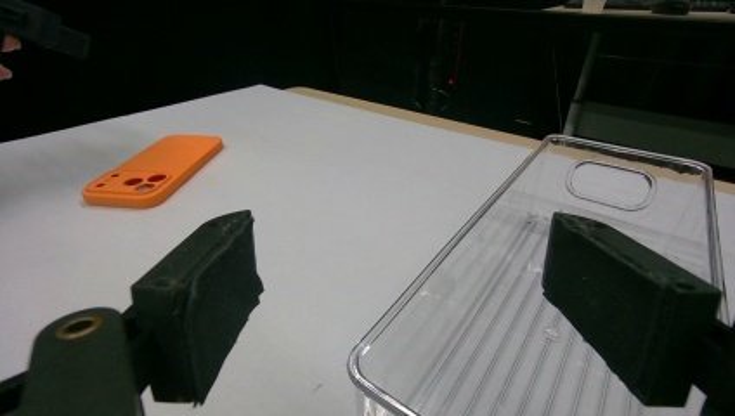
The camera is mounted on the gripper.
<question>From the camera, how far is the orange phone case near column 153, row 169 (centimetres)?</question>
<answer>38 cm</answer>
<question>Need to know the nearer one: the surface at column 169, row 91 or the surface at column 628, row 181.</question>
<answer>The surface at column 628, row 181</answer>
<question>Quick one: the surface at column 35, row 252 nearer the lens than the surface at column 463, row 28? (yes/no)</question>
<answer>Yes</answer>
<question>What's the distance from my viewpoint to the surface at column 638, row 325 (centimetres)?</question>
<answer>7 cm</answer>
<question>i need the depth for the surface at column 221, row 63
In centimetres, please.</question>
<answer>114 cm</answer>
